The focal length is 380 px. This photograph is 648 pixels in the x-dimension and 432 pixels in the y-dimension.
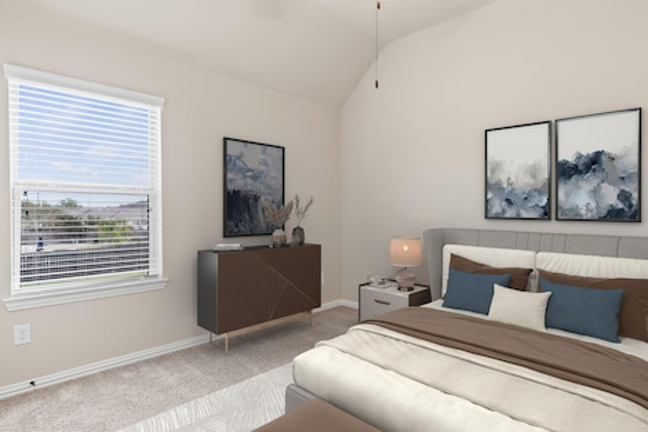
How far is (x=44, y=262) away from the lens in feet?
10.1

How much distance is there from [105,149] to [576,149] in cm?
392

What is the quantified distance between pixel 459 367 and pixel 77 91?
3369 millimetres

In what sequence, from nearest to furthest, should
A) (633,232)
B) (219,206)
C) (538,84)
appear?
(633,232), (538,84), (219,206)

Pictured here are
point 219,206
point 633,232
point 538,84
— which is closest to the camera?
point 633,232

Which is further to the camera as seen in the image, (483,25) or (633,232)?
(483,25)

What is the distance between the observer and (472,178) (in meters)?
3.66

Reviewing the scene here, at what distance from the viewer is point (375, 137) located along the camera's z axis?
4.59 meters

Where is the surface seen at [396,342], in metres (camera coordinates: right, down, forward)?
(0.43, 0.73, 2.15)

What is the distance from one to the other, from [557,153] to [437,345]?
210cm

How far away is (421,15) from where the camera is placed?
3.71 meters

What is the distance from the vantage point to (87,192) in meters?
3.25

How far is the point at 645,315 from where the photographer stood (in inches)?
85.2

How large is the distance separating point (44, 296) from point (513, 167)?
395cm

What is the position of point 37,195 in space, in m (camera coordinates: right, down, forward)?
(-2.09, -0.16, 3.04)

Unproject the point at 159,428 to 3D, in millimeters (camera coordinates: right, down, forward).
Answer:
(-973, 1278, 2427)

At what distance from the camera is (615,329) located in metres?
2.14

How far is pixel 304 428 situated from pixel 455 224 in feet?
9.14

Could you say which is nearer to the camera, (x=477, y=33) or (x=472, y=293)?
(x=472, y=293)

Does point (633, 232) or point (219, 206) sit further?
point (219, 206)

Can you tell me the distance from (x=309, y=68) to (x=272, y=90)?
1.63 ft

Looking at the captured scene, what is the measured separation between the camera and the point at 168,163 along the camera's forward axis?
3.64 metres

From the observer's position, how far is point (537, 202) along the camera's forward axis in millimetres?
3170
